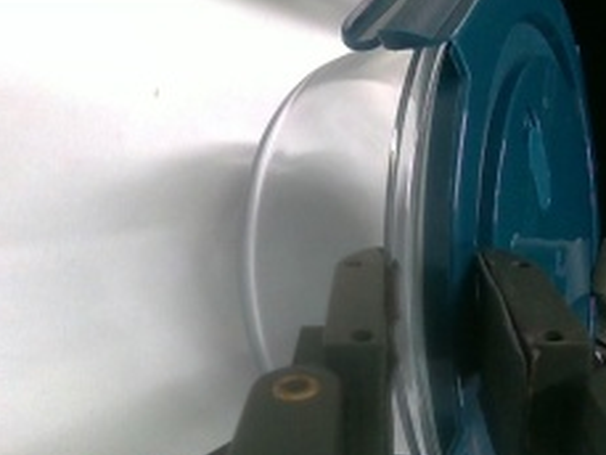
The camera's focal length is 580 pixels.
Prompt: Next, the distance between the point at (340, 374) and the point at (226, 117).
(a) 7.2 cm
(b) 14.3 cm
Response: (b)

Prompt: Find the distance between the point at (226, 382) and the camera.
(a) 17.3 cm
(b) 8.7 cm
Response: (a)

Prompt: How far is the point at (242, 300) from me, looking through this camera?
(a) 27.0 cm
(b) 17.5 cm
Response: (b)

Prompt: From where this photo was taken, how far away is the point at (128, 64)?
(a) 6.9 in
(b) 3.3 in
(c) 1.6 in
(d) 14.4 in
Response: (a)

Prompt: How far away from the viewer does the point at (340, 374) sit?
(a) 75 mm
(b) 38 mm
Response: (a)

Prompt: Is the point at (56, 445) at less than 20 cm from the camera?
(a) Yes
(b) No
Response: (a)

